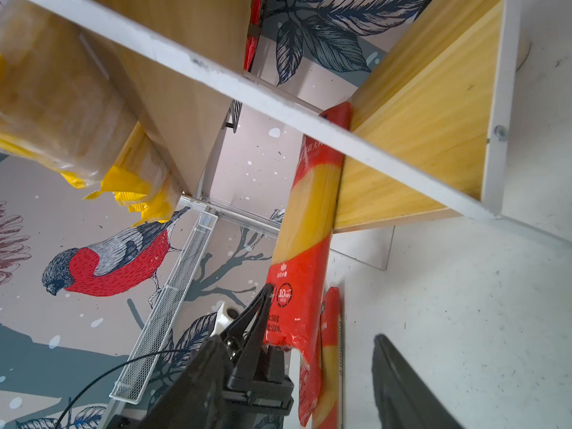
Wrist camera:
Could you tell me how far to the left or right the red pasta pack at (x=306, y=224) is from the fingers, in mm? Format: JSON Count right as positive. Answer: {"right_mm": 12}
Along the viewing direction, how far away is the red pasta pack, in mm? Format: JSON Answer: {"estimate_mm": 276}
